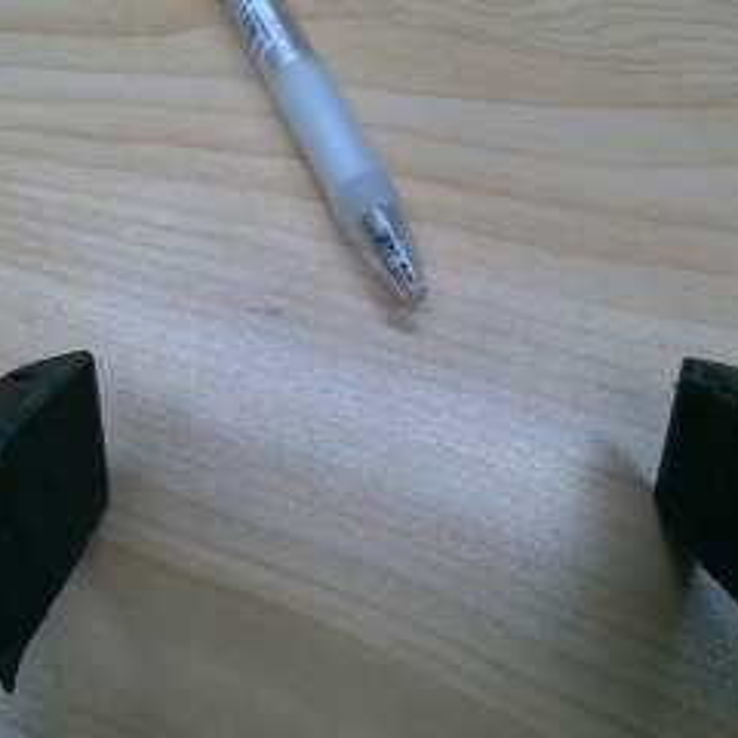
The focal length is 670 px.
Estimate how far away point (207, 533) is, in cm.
9.8
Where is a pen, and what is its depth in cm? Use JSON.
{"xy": [361, 192], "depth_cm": 11.5}
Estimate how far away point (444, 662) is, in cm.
9.1
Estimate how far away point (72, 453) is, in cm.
8.1
